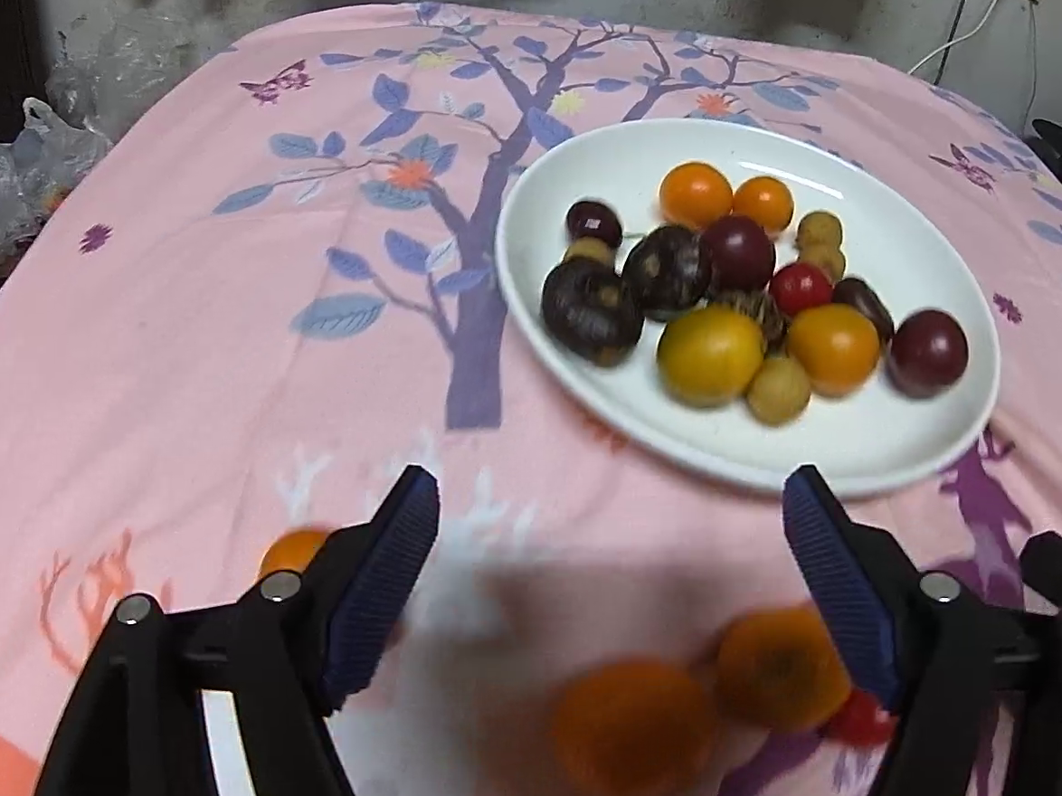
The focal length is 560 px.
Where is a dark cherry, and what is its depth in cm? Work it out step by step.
Pixel: (589, 217)
Edges: (566, 215), (621, 229)
Size in the image = sqrt((621 - 566)^2 + (229 - 215)^2) = 57 px
Actual size ≈ 2.7 cm
Depth = focal length * actual size / size in the image = 560 * 2.7 / 57 = 26.5 cm
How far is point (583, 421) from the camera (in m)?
0.213
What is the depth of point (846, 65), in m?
0.530
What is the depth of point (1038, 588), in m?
0.116
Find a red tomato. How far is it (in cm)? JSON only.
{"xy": [800, 287], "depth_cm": 24.2}
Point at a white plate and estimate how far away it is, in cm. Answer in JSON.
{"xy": [876, 441], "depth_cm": 21.9}
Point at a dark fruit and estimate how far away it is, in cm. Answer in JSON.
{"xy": [925, 355], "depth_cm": 21.7}
